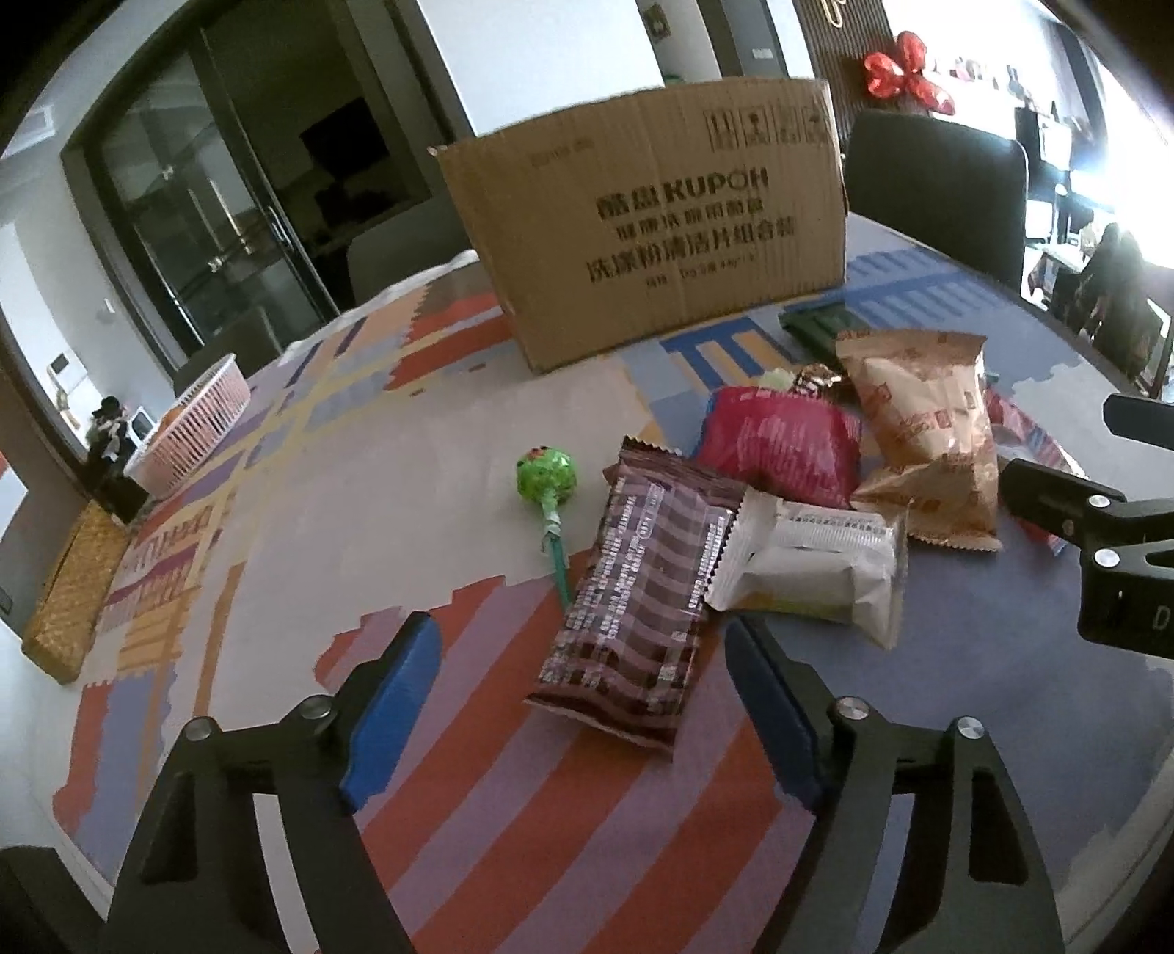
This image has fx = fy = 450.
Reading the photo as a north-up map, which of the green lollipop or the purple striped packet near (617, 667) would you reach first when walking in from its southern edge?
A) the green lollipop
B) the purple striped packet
B
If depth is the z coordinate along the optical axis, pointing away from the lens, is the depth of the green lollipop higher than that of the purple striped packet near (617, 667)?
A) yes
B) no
A
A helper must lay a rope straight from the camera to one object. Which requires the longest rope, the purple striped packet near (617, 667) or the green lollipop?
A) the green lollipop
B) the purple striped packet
A
